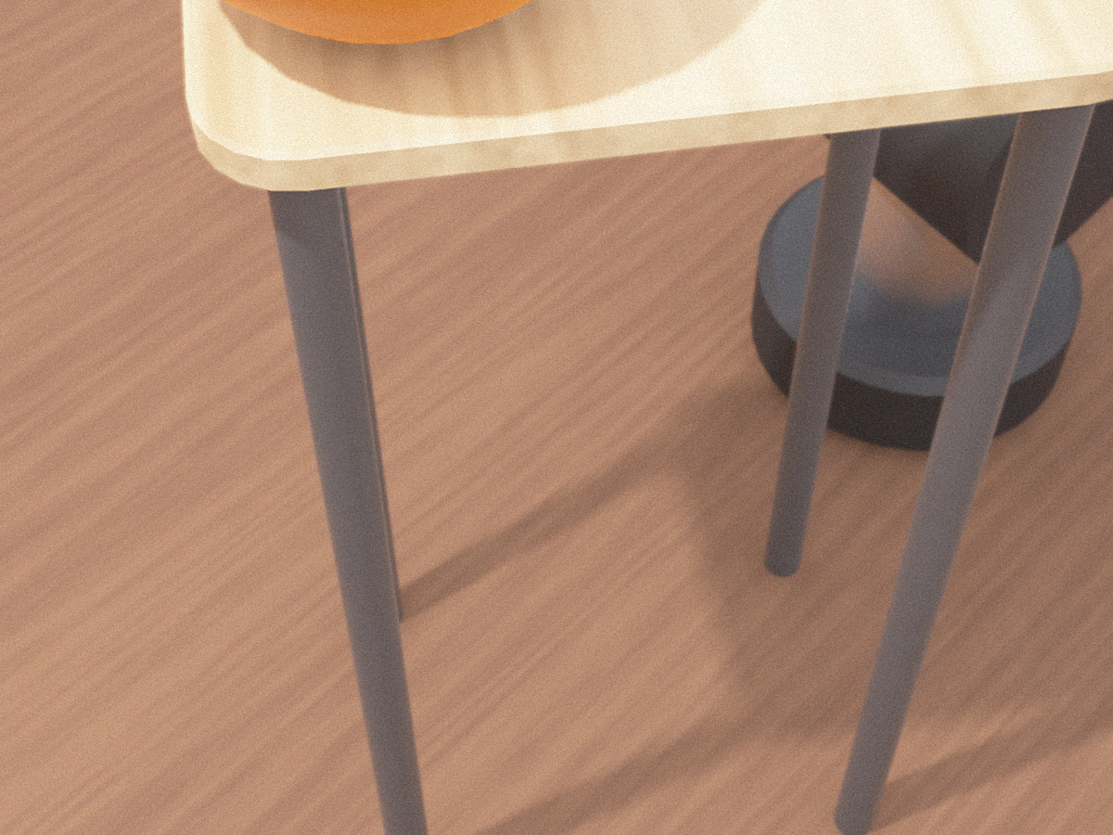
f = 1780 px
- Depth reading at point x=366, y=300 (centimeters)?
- approximately 59.4 cm
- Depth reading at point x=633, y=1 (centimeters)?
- approximately 27.0 cm
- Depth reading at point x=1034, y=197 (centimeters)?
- approximately 28.8 cm
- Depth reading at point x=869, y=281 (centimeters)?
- approximately 53.2 cm
